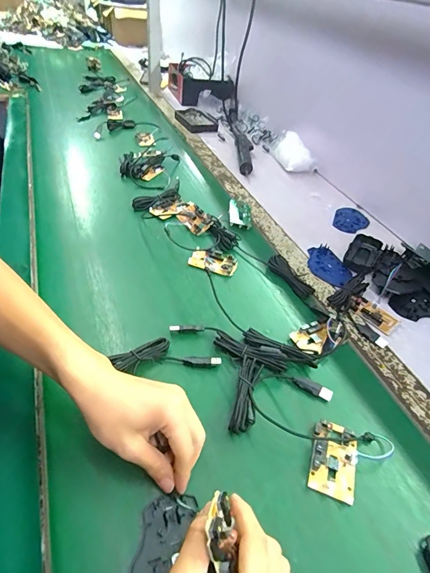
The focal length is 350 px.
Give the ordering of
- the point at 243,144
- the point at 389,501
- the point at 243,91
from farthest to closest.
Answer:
the point at 243,91, the point at 243,144, the point at 389,501

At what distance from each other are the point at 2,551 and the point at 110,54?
2.360 m

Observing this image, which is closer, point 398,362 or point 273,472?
point 273,472

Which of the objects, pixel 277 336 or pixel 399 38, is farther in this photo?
pixel 399 38

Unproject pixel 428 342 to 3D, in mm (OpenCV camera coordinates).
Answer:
(322, 85, 532)

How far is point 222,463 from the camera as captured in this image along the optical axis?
36.8 cm

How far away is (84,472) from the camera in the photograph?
1.134 feet

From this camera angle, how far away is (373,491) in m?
0.363

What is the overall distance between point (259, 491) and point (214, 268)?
341mm

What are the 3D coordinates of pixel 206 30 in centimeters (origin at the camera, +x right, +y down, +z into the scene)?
(-3.9, -111.7, 153.9)

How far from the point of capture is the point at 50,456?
355 mm

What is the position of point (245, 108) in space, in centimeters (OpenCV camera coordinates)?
(10.8, -62.3, 123.1)

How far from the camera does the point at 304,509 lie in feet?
1.129

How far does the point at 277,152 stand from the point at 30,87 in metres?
0.975

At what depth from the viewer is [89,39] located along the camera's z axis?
206.1 cm

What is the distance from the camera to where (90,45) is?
2.021 m

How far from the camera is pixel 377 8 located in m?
0.723

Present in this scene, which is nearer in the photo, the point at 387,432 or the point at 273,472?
the point at 273,472

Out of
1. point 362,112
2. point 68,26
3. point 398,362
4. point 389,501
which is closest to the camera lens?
point 389,501

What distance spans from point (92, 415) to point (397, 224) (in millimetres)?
877

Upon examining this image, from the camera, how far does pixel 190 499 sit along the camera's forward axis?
0.334m

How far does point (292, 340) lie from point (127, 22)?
2433mm

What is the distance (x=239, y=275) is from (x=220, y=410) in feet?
0.821
